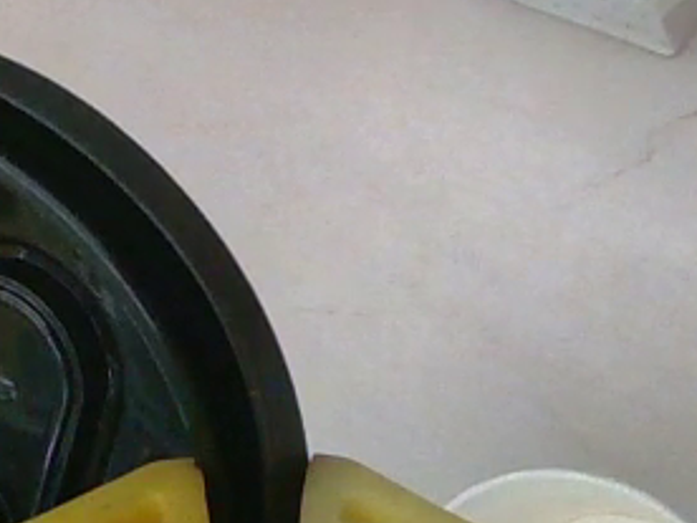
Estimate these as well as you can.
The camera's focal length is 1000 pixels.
* **depth reading for the spot at (607,450) (centimeters):** 33.2
* **the spot at (99,69) depth (centimeters):** 45.0
* **the spot at (402,56) distance to camera (centimeters):** 38.6
* **the spot at (493,165) depth (centimeters):** 36.4
